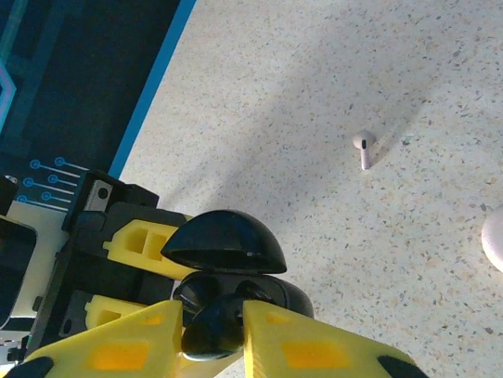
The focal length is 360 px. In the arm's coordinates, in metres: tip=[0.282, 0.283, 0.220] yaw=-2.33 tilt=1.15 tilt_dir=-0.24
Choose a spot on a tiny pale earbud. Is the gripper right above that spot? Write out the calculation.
Tiny pale earbud: at (364, 139)
Going straight down, the gripper lands at: (212, 318)
Gap right in the picture ≈ -0.029 m, after correcting for the viewing angle (in raw pixels, the point is right of the landing spot)
Gap up in the picture ≈ 0.150 m
Picture right, in the arm's axes = (cos(yaw), sin(yaw)) = (cos(-2.33), sin(-2.33)) = (-0.688, -0.725)
Picture up, in the arm's axes = (-sin(yaw), cos(yaw)) = (0.725, -0.688)
Move = gap right * picture right + gap up * picture up = -0.029 * (-0.688, -0.725) + 0.150 * (0.725, -0.688) = (0.129, -0.082) m
New position = tip + move = (0.282, 0.283) + (0.129, -0.082) = (0.411, 0.201) m
Length of the move = sqrt(0.129^2 + (-0.082)^2) = 0.153 m
Lined up (within 0.02 m)? 0.153 >= 0.02, so no
